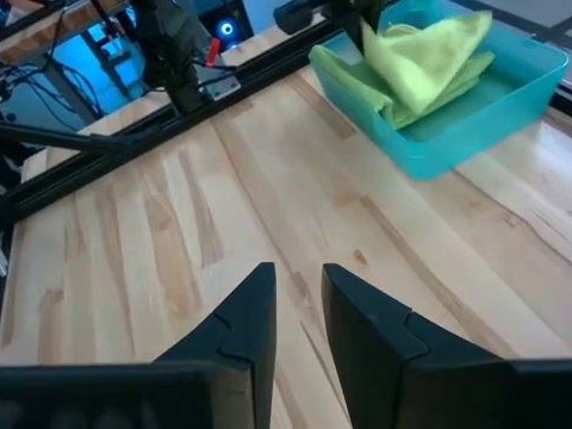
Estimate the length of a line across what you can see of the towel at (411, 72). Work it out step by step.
Real size ≈ 18.3 cm
Opposite edges: (339, 81), (489, 64)
Size in the image = √((489 − 339)² + (81 − 64)²) = 151 px
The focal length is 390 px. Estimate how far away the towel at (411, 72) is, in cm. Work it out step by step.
Distance from the camera = focal length × real size ÷ size in the image = 390 × 18.3 ÷ 151 = 47.3 cm
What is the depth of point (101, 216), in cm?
57.9
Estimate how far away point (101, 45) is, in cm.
260.0
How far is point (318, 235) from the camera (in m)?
0.43
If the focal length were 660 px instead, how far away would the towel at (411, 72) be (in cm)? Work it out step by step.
Distance from the camera = focal length × real size ÷ size in the image = 660 × 18.3 ÷ 151 = 80.0 cm
